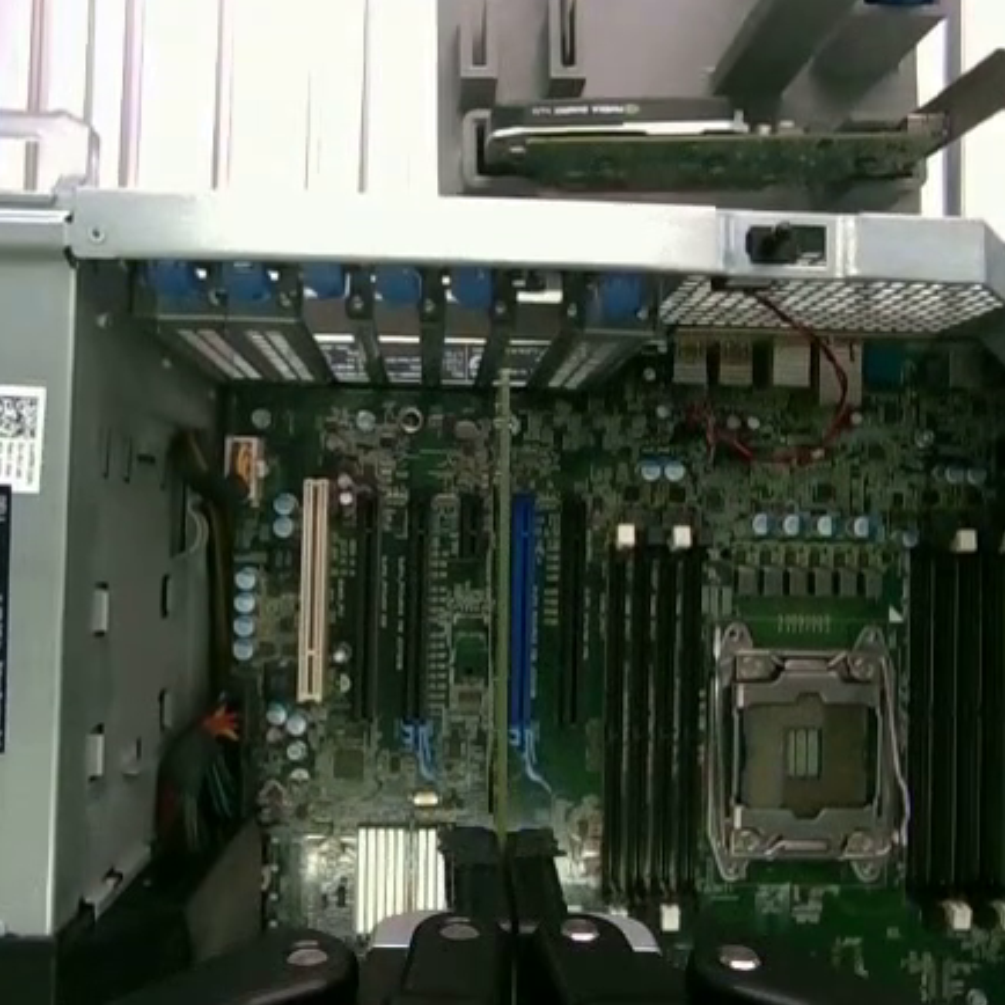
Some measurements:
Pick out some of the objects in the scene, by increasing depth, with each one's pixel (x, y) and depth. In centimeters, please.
1. blue plastic clip: [325, 281], 24.7 cm
2. blue plastic clip: [241, 281], 24.7 cm
3. blue plastic clip: [179, 281], 24.8 cm
4. blue plastic clip: [473, 288], 25.0 cm
5. blue plastic clip: [619, 297], 25.0 cm
6. blue plastic clip: [399, 288], 25.0 cm

